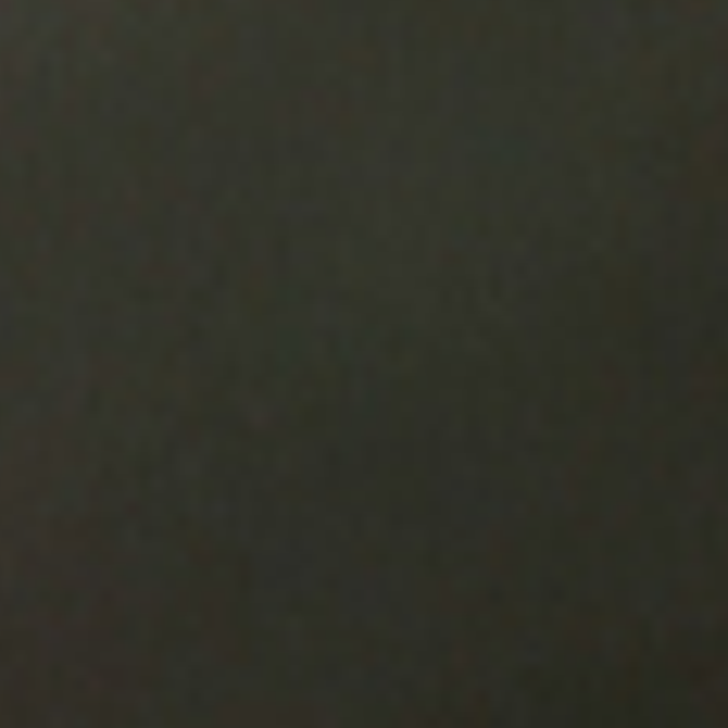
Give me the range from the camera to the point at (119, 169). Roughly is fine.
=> 5 cm
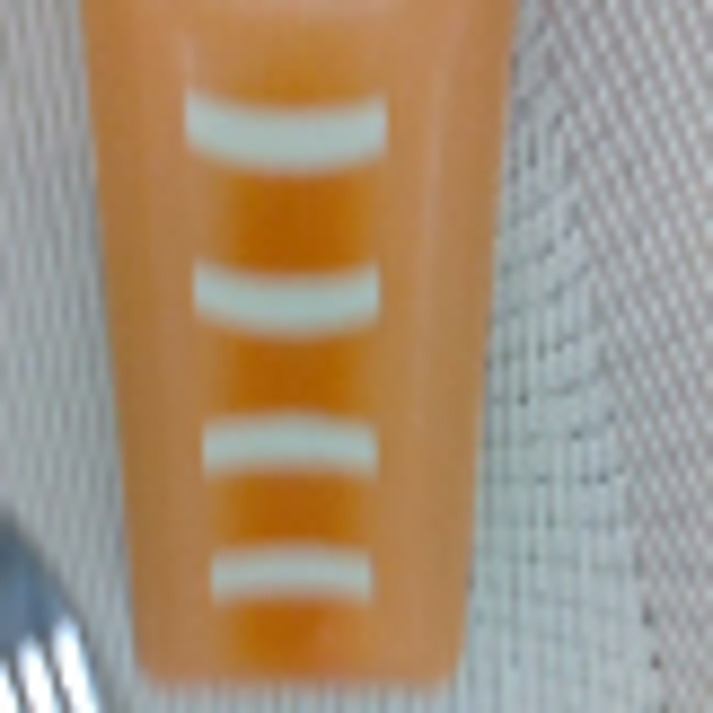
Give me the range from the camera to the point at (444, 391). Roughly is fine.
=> 14 cm
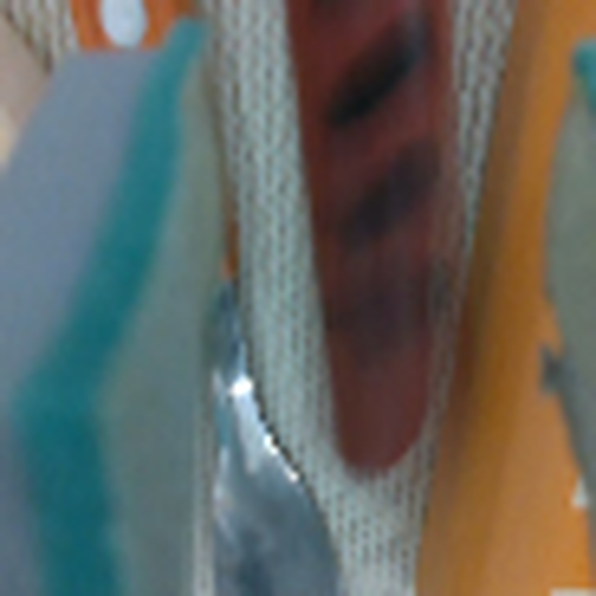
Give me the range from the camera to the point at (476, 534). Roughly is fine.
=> 12 cm
